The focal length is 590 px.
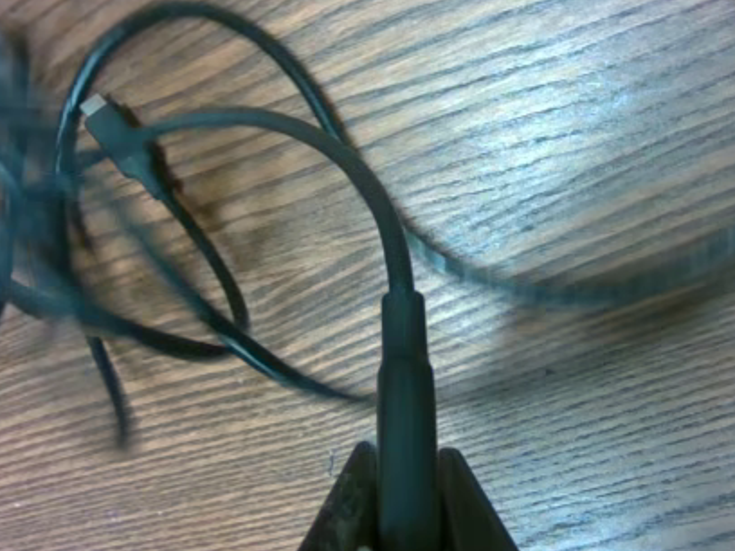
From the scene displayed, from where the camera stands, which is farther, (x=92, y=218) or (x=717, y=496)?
(x=92, y=218)

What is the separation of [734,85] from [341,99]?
4.12 inches

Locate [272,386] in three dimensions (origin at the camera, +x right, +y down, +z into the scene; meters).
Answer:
(-0.029, 0.035, 0.191)

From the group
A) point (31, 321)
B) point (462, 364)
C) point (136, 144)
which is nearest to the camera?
point (462, 364)

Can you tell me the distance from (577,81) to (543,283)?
0.179ft

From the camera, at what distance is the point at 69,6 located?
0.653ft

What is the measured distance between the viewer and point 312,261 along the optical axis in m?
0.180

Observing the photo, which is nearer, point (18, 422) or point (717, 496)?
point (717, 496)

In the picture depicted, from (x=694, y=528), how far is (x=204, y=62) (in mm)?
197

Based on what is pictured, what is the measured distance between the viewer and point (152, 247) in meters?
0.199

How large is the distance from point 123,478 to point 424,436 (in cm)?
17.4

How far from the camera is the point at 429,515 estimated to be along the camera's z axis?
0.071 m

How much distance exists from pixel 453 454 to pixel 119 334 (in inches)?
6.05

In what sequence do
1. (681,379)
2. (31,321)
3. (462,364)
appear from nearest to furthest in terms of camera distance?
(681,379)
(462,364)
(31,321)

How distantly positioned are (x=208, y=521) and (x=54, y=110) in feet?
0.485

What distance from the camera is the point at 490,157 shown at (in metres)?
0.158

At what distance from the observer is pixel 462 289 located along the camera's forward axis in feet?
0.544

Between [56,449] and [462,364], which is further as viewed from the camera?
[56,449]

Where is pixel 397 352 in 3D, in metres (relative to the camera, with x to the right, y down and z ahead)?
(0.005, 0.011, 0.085)

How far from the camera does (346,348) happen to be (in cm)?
18.0

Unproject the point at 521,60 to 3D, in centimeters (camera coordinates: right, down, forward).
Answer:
(4.2, -5.8, 15.2)

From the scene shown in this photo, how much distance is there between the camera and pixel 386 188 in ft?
0.555

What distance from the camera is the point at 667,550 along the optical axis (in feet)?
0.510
